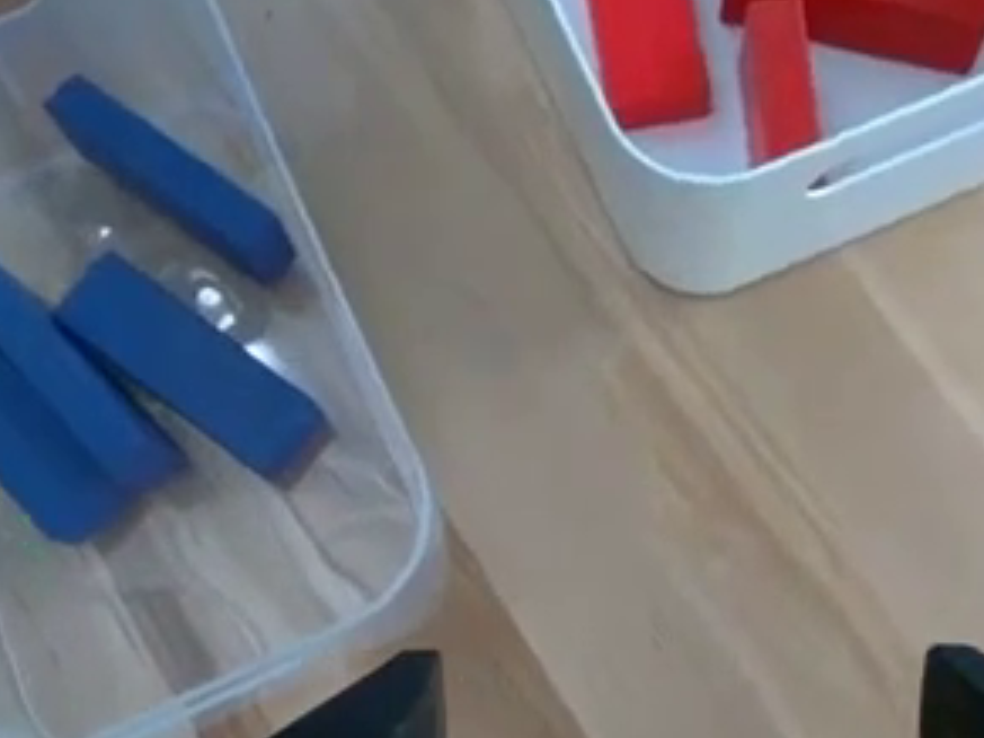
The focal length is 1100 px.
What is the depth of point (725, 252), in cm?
28.2
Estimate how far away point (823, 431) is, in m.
0.31
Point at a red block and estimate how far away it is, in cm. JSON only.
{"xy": [904, 11], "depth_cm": 30.5}
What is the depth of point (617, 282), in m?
0.32
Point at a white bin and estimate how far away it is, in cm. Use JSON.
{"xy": [718, 218], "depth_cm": 25.5}
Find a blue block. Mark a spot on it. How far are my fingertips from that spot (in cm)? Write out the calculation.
Where the fingertips would meet: at (700, 692), depth ≈ 10.9 cm
Blue block: at (140, 157), depth ≈ 30.3 cm
Ahead = object depth − fingertip depth = 30.3 − 10.9 = 19.4 cm
Right of the fingertips ≈ -13.6 cm
Down from the fingertips ≈ -11.5 cm
Straight-line distance = √(ahead² + right² + down²) = √(19.4² + (-13.6)² + (-11.5)²) = 26.3 cm
